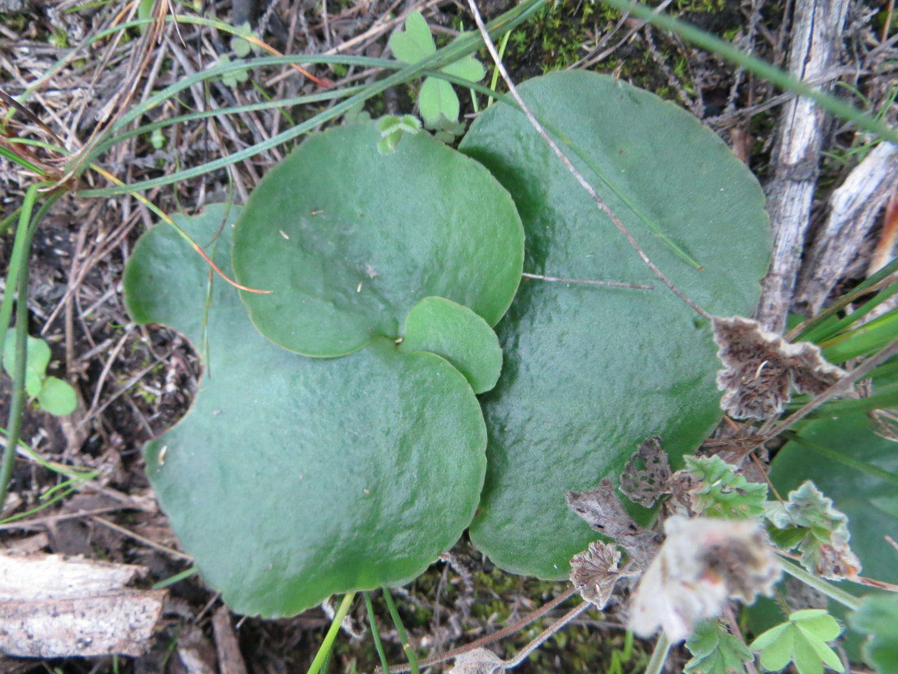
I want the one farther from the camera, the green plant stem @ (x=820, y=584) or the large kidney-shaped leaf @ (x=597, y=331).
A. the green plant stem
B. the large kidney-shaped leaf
B
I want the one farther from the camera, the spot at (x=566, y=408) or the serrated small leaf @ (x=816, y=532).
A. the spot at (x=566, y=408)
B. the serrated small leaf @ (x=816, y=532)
A
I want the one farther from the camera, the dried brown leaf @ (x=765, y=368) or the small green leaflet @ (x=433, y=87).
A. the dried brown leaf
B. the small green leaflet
B
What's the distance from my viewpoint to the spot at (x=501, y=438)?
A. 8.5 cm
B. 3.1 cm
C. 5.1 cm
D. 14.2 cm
D
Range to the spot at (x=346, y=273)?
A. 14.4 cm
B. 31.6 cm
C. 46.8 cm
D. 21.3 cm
A
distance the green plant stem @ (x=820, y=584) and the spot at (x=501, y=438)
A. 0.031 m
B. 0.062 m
B
